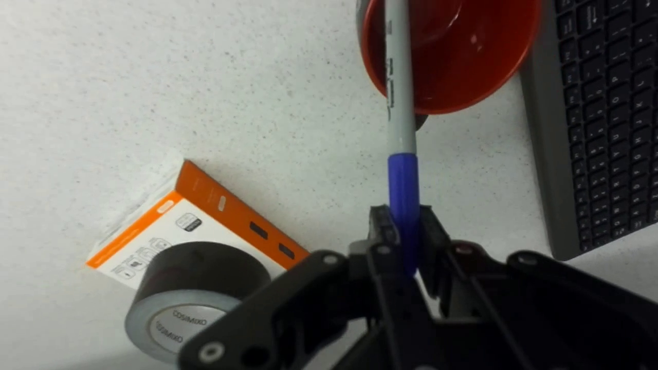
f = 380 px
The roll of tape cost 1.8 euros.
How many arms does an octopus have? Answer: An octopus has eight arms.
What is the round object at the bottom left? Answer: It is a roll of tape.
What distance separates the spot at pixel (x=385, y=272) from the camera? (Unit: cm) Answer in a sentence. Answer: The depth is 11.5 centimeters.
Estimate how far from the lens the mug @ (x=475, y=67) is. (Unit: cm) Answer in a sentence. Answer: The camera is 22.1 centimeters from the mug @ (x=475, y=67).
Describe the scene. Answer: A black gripper holds a pale pen with a blue-purple end above a speckled white surface. A mug with a red inside is at the top, and part of a dark keyboard shows on the right. An orange and white box and a roll of tape are at the lower left.
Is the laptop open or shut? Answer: Open
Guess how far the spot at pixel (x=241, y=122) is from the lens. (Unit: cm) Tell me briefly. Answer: Approximately 31.0 centimeters.
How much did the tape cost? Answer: 1.8 euros
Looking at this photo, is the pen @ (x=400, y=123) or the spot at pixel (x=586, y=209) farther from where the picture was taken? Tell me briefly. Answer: Looks like the spot at pixel (x=586, y=209).
